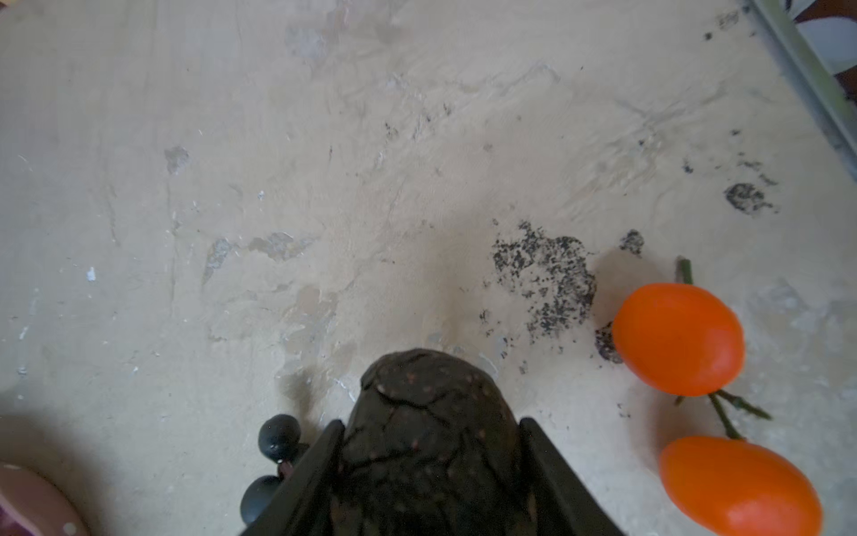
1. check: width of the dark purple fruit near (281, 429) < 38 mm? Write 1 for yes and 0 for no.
1
